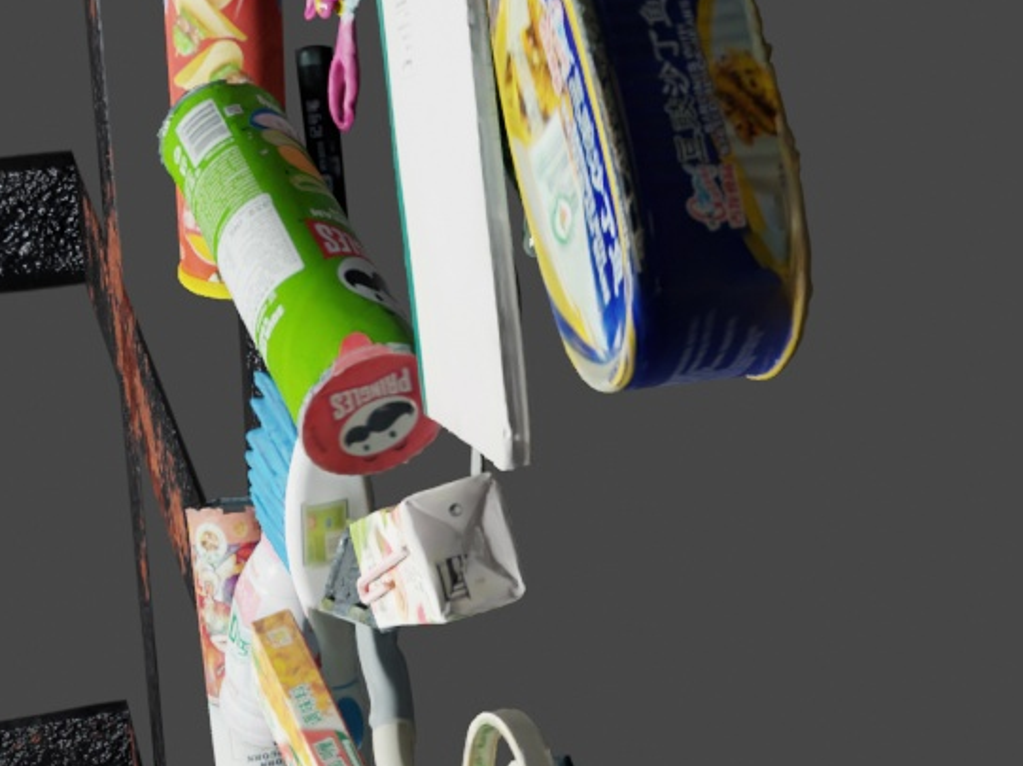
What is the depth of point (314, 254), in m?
0.796
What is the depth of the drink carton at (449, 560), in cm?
73.4
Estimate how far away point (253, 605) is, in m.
1.079
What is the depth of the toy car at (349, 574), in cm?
85.5
